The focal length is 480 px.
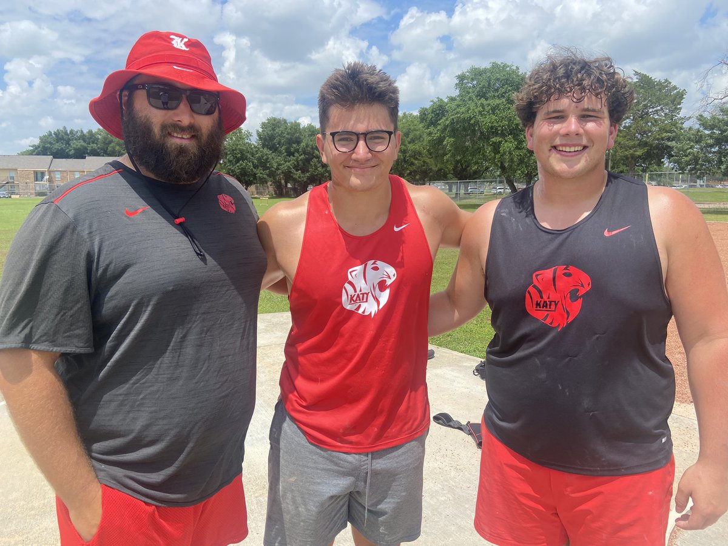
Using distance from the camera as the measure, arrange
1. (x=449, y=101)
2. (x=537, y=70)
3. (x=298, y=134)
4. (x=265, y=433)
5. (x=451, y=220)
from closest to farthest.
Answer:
(x=537, y=70) < (x=451, y=220) < (x=265, y=433) < (x=449, y=101) < (x=298, y=134)

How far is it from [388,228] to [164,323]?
3.28 feet

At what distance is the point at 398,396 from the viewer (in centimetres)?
210

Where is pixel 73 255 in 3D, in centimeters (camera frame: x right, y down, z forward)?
(-95, -6, 157)

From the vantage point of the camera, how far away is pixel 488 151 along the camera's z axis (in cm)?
4097

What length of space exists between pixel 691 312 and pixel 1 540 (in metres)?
3.52

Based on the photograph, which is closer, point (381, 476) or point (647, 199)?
point (647, 199)

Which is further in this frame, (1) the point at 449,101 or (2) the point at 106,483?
(1) the point at 449,101

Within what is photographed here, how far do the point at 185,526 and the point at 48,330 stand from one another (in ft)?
3.13

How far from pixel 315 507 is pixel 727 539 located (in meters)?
2.24

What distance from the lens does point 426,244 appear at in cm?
218

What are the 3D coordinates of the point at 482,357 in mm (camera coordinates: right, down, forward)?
(1418, 1004, 5742)

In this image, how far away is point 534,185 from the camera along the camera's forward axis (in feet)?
6.89

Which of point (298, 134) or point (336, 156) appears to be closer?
point (336, 156)

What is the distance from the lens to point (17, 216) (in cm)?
2769

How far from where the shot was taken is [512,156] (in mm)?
39062

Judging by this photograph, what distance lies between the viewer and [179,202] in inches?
74.4

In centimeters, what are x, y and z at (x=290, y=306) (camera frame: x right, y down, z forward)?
(-33, 15, 220)

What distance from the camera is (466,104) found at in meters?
43.4

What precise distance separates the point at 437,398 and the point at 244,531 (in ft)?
8.03

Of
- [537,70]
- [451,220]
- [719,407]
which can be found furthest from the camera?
[451,220]

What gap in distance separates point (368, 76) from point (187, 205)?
37.2 inches

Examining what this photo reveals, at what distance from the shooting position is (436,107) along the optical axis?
48500 millimetres
